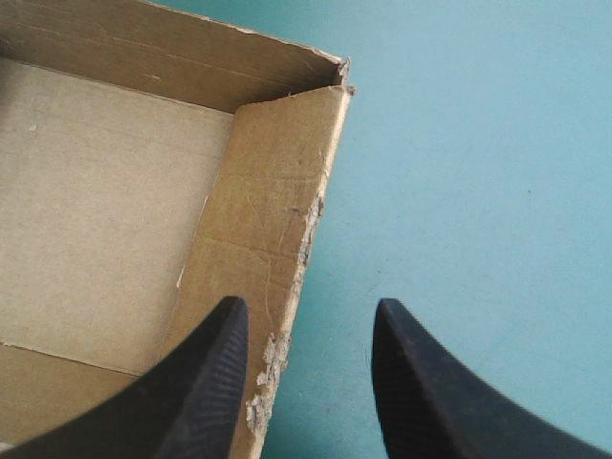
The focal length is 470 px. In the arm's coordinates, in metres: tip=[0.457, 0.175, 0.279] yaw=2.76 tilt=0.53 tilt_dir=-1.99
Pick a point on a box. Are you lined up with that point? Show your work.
Box: at (168, 138)
Spot straight below the gripper: (297, 305)
Offset right in the image ≈ -0.085 m
Offset up in the image ≈ 0.104 m
Image right, in the arm's axes = (cos(yaw), sin(yaw)) = (cos(2.76), sin(2.76)) = (-0.928, 0.372)
Image up, in the arm's axes = (-sin(yaw), cos(yaw)) = (-0.372, -0.928)
Move = offset right * image right + offset up * image up = -0.085 * (-0.928, 0.372) + 0.104 * (-0.372, -0.928) = (0.040, -0.128) m
Goal = tip + move = (0.457, 0.175) + (0.040, -0.128) = (0.497, 0.047) m
Distance to move = sqrt(0.040^2 + (-0.128)^2) = 0.134 m
Lined up (within 0.02 m)? 0.134 >= 0.02, so no
